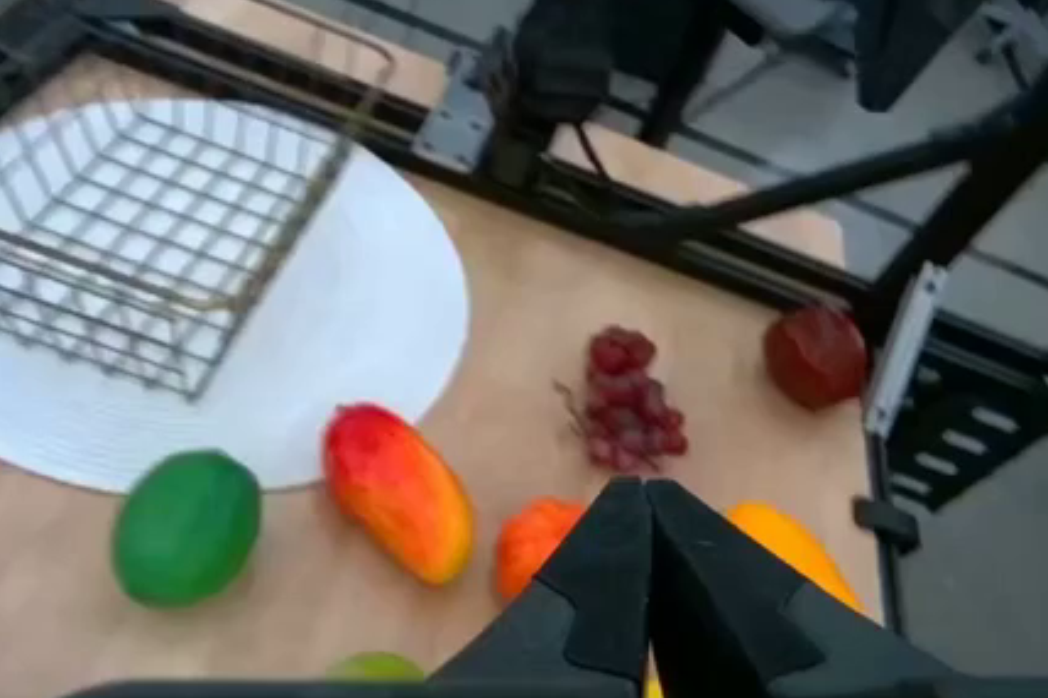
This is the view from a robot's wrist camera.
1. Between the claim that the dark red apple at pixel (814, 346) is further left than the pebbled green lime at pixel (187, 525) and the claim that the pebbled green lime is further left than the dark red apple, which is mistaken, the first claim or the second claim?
the first claim
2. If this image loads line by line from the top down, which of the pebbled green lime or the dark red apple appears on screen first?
the dark red apple
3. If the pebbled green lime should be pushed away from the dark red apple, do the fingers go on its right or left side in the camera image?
right
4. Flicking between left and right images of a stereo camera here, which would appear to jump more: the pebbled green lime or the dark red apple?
the pebbled green lime
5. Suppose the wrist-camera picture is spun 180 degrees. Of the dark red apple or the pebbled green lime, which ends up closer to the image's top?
the pebbled green lime
